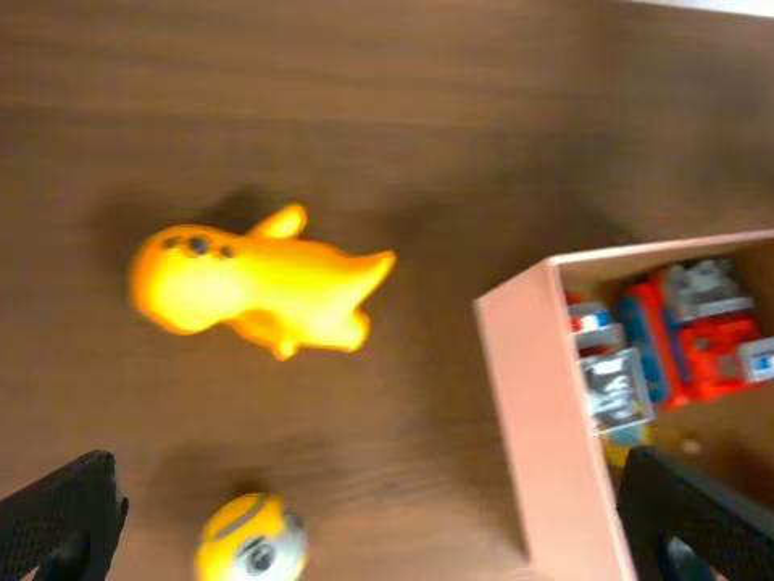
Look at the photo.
What is the small yellow ball toy at (253,535)'s position relative to the fingertips, in the tool frame? 2.5 inches left; 6.3 inches down; 4.6 inches forward.
Tell me if the tool tip is pointed at the orange toy at (271,283) with no more than 2 inches of miss. (Y/N) N.
Ignoring left-right and up-down, how far ahead of the fingers along the tool axis is the orange toy at (271,283)? 7.9 inches.
